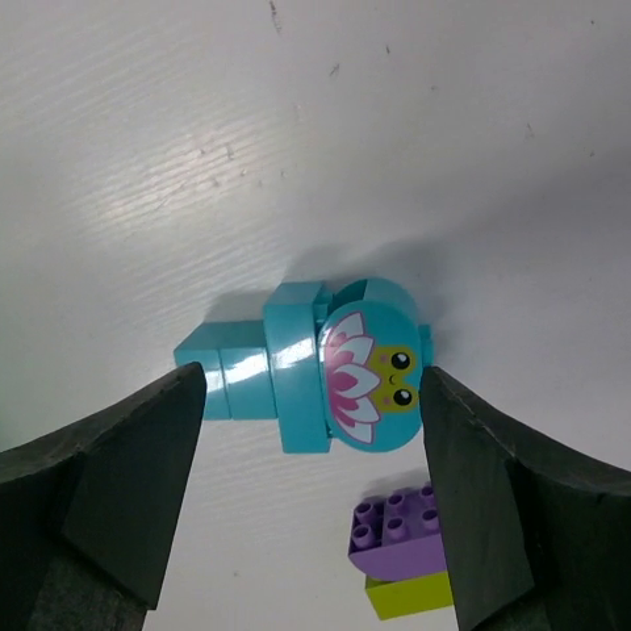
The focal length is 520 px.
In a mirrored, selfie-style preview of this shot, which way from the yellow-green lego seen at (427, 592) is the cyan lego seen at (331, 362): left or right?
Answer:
right
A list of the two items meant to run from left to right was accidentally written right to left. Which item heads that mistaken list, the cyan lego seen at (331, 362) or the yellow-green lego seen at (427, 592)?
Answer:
the yellow-green lego
